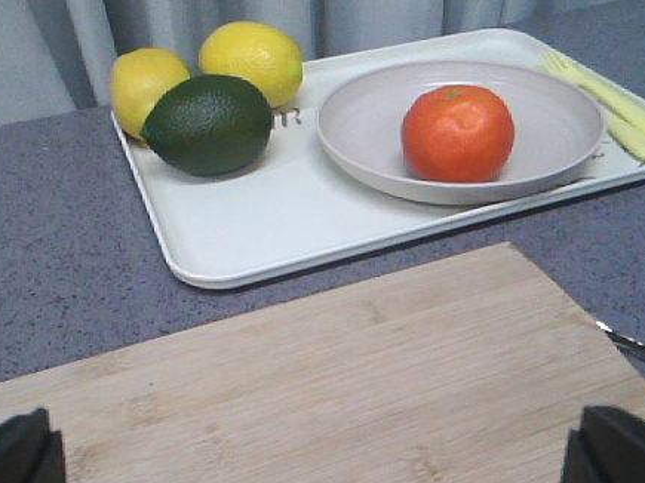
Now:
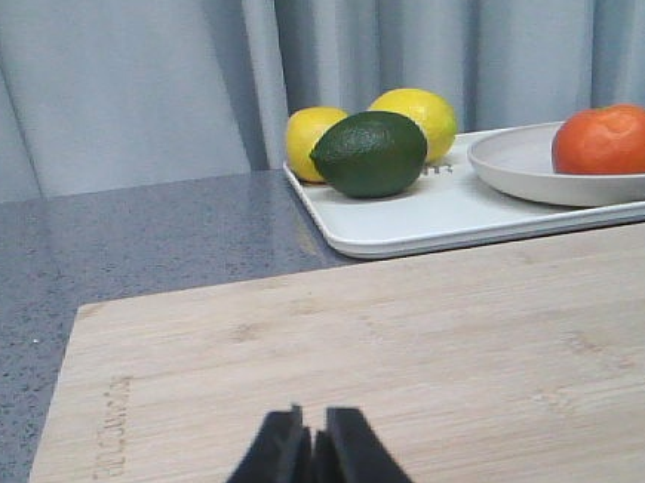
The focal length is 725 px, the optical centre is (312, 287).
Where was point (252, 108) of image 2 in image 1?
[67, 34]
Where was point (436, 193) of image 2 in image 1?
[285, 164]
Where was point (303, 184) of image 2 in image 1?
[136, 148]
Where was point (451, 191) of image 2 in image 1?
[300, 162]
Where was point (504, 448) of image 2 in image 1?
out of view
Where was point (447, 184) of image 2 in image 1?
[295, 148]
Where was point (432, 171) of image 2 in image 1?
[279, 121]
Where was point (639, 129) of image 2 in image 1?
[487, 125]
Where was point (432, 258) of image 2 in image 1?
[280, 312]
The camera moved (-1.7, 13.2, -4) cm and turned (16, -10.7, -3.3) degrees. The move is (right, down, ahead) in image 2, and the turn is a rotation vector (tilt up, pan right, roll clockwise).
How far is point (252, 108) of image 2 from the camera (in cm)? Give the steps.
Same point in image 1: (67, 34)
Lens distortion: small
Corrected for the turn = (67, 34) rotated by (-16, 10.7, 3.3) degrees = (228, 244)
Parallax in y = 244 - 108 = 136 px
Pixels from centre = 244 - 287 = -43 px
Depth = (focal length * move down - pixels from centre * move ahead) / parallax = (725 * 13.2 - (-43) * (-4)) / 136 = (9570 - 172) / 136 = 9398 / 136 = 69.1 cm
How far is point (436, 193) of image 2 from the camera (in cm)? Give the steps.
Same point in image 1: (285, 164)
Lens distortion: small
Corrected for the turn = (285, 164) rotated by (-16, 10.7, 3.3) degrees = (423, 371)
Parallax in y = 371 - 193 = 178 px
Pixels from centre = 371 - 287 = 84 px
Depth = (focal length * move down - pixels from centre * move ahead) / parallax = (725 * 13.2 - 84 * (-4)) / 178 = (9570 - (-336)) / 178 = 9906 / 178 = 55.7 cm
